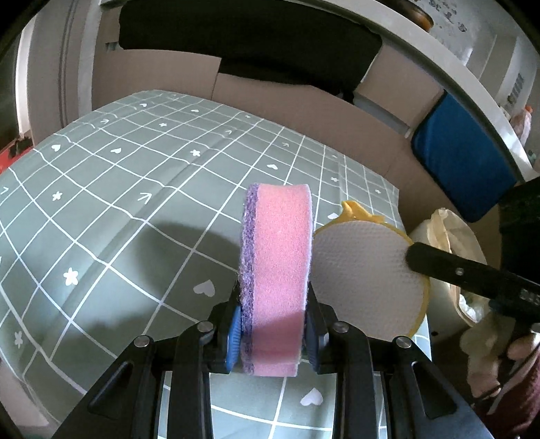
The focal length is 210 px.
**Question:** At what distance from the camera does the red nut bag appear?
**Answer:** Not in frame

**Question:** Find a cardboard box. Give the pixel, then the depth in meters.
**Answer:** Not visible

